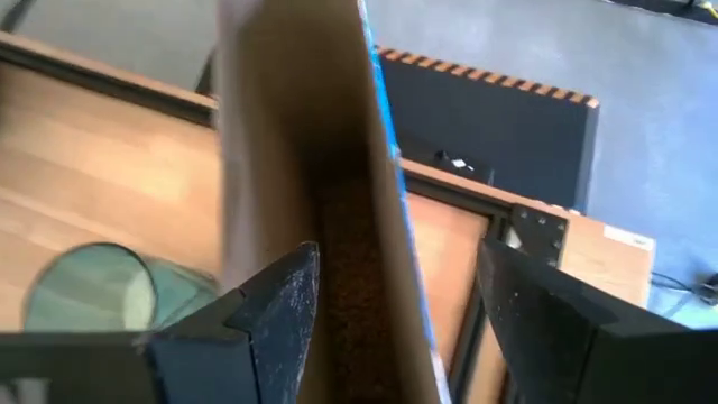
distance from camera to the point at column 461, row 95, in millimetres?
Around 1338 mm.
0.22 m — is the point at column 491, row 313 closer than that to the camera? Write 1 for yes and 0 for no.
1
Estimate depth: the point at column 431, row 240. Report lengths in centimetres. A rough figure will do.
The point at column 431, row 240 sits about 40 cm away.
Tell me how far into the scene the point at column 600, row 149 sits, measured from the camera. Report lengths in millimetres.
Maybe 1318 mm.
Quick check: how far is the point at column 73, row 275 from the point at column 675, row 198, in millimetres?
It's about 1682 mm.
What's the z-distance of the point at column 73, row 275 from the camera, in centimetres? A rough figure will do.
About 27 cm.
